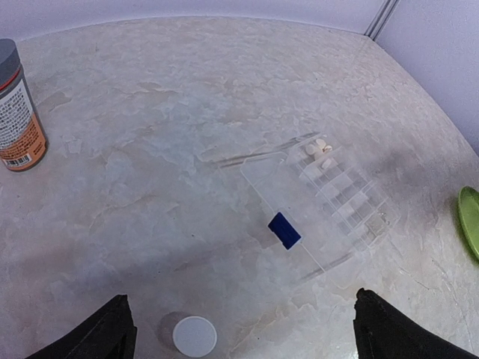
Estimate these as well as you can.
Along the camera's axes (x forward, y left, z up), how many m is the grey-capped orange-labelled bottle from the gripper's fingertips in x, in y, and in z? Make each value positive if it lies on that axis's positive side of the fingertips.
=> [0.069, 0.177, 0.081]
